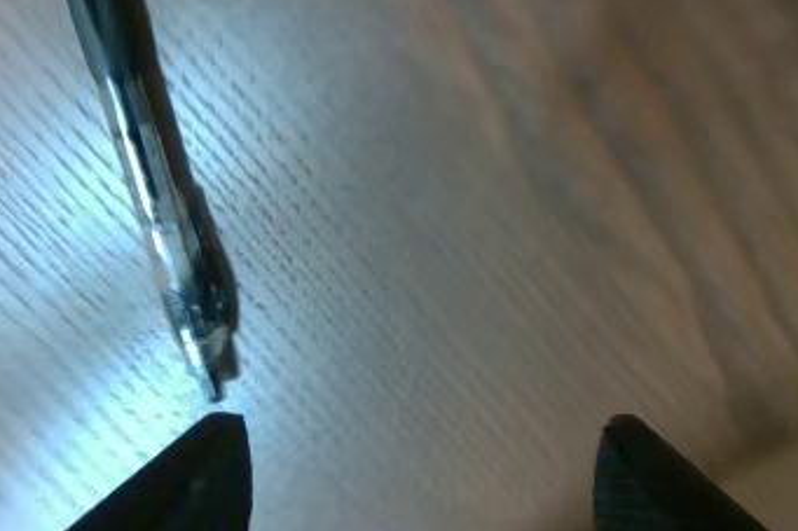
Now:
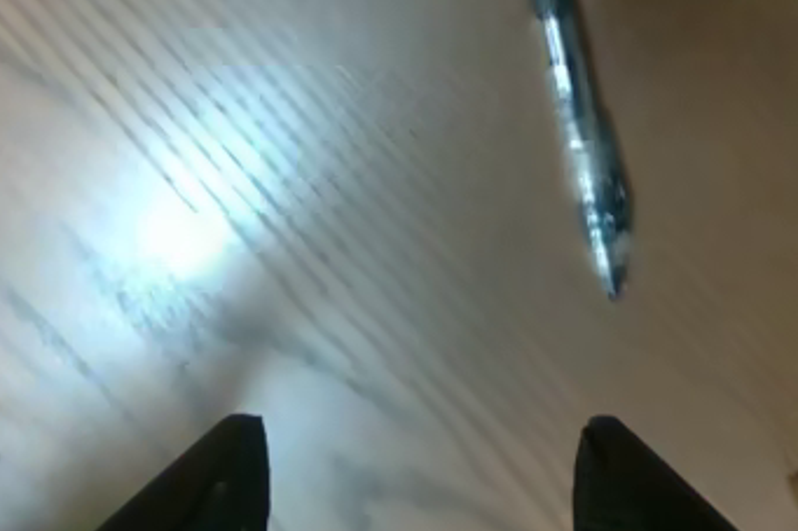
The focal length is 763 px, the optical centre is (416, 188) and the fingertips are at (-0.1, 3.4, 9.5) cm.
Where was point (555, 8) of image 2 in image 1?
[111, 69]
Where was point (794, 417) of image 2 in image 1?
out of view
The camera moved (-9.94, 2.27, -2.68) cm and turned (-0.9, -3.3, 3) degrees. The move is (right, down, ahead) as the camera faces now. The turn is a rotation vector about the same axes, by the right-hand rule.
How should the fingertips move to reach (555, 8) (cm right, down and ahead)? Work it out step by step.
Same point in image 1: (111, 69)
Lens distortion: small
With the camera's turn undone = (111, 69) rotated by (0.9, 3.3, -3) degrees = (154, 74)
Parallax in x = 154 - 555 = -401 px
Pixels from centre = 154 - 416 = -262 px
Depth = (focal length * move right - pixels from centre * move ahead) / parallax = (763 * (-9.94) - (-262) * (-2.68)) / (-401) = (-7584.22 - 702.16) / (-401) = -8286.38 / (-401) = 20.7 cm
Right of the camera = (x - centre x) * depth / focal length = (555 - 416) * 20.7 / 763 = 3.8 cm
Down from the camera = (y - centre y) * depth / focal length = (8 - 188) * 20.7 / 763 = -4.9 cm
From the fingertips = (right, down, depth) - fingertips = (3.8, -4.9, 20.7) - (-0.1, 3.4, 9.5) = (3.9, -8.3, 11.2) cm
Is that point where the fingertips would close? no
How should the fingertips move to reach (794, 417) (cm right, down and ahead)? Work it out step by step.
Same point in image 1: out of view, so can't triangulate
Depth ≈ 24.6 cm
Right of the camera ≈ 12.3 cm
Down from the camera ≈ 7.5 cm
From the fingertips = (right, down, depth) - fingertips = (12.3, 7.5, 24.6) - (-0.1, 3.4, 9.5) = (12.4, 4.1, 15.1) cm
Is that point where the fingertips would close? no
